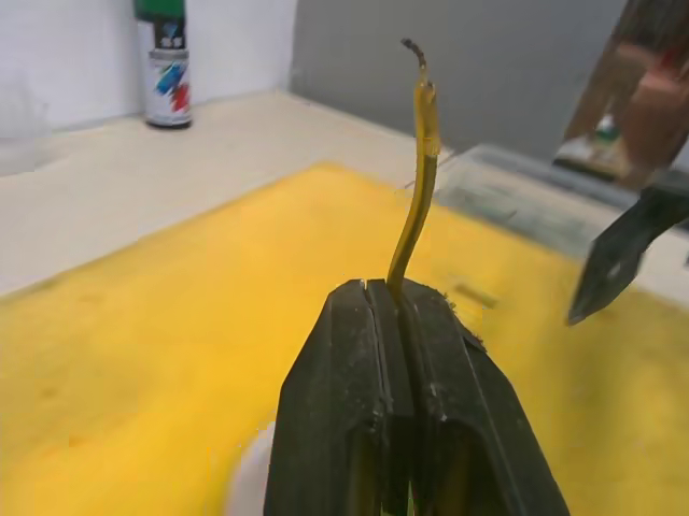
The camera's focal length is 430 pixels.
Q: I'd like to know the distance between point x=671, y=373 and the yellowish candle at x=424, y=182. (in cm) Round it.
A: ~34 cm
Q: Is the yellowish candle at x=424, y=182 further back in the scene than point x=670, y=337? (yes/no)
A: no
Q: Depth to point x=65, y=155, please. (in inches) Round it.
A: ~18 in
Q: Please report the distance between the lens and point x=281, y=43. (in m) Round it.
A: ~0.77 m
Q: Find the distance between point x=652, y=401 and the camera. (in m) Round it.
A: ~0.28 m
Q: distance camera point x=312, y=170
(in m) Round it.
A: ~0.51 m
